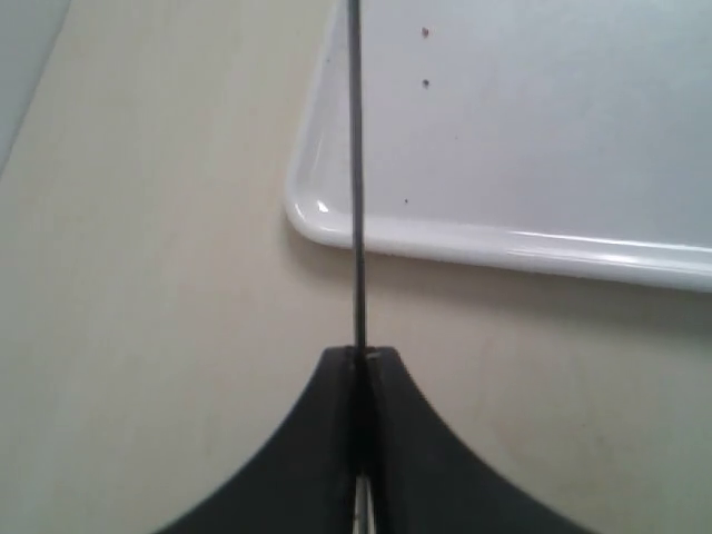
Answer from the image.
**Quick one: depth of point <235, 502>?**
6.5 centimeters.

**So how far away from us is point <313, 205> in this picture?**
26.2 centimeters.

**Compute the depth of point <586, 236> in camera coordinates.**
21.3 centimeters.

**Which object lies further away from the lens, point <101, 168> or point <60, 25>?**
Point <60, 25>.

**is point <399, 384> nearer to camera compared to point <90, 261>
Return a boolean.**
True

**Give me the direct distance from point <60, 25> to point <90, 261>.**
19.6 centimeters.

